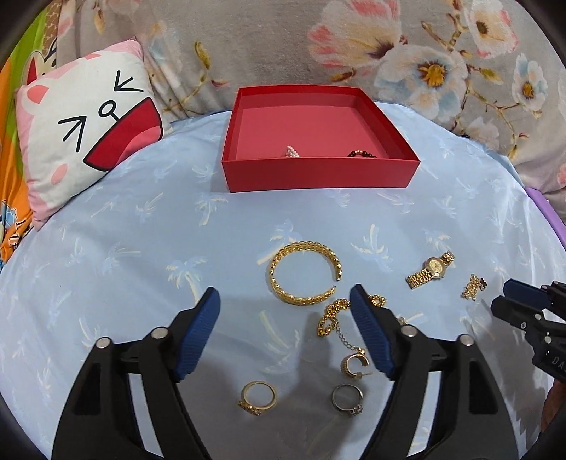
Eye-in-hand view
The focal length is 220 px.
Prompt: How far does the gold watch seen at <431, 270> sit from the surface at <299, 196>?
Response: about 16.3 centimeters

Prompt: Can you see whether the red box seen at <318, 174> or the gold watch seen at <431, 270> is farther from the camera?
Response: the red box

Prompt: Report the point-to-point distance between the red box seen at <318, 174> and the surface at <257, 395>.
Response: about 21.9 centimeters

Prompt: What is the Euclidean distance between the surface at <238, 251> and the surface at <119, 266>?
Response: about 12.6 centimeters

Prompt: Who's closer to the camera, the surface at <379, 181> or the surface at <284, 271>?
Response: the surface at <284, 271>

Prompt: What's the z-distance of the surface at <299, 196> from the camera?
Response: about 24.8 centimeters

